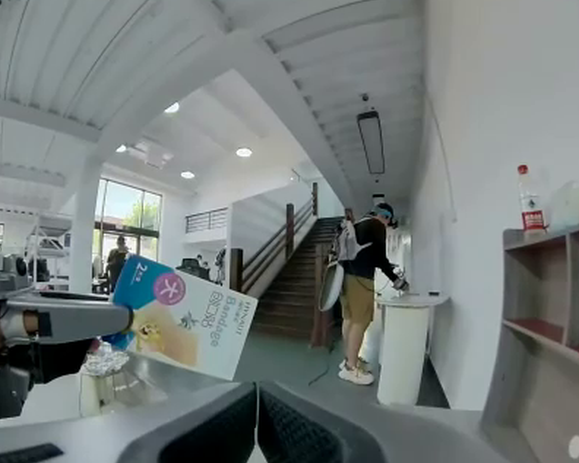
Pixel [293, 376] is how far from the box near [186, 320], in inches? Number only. 77.0
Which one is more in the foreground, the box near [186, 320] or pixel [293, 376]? box near [186, 320]
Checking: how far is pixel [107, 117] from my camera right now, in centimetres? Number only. 193.0
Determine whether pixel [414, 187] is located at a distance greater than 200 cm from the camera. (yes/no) yes
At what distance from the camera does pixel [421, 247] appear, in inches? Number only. 113.3
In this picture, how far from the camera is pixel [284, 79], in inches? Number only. 72.8
